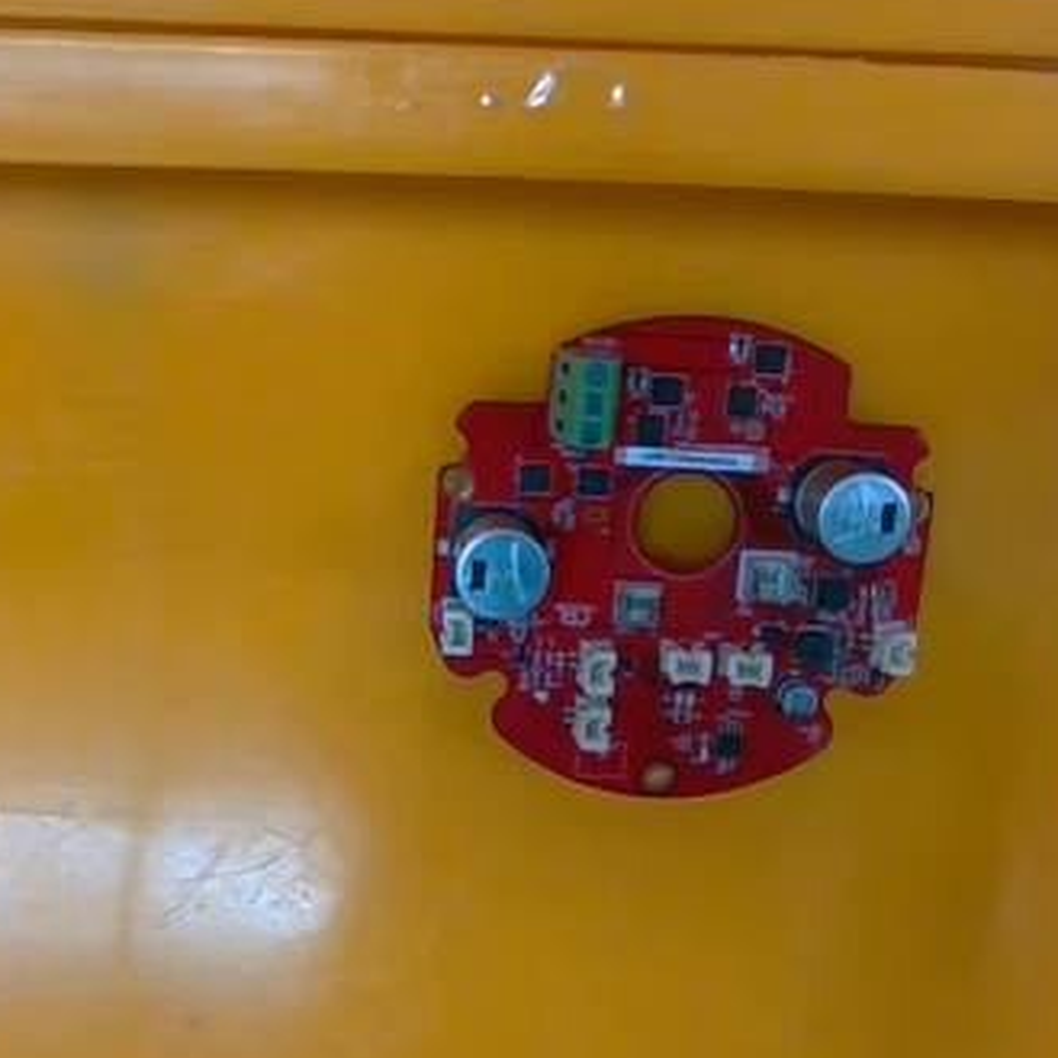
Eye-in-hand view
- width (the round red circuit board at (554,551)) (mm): 90
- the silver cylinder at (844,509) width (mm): 19
